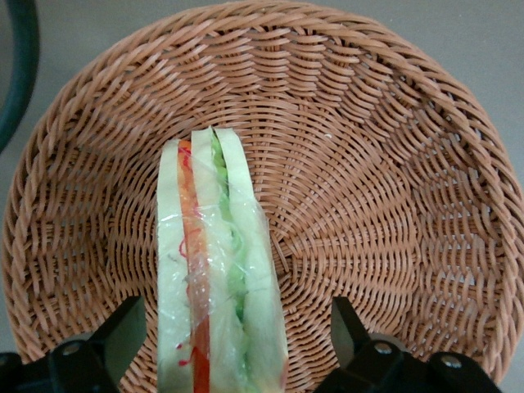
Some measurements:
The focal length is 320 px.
**Question:** Please determine the vector pointing from the gripper's fingertips to the sandwich, with components in centimeters along the camera axes (x right, y down, z forward).
**Answer:** [-0.7, -2.4, -3.4]

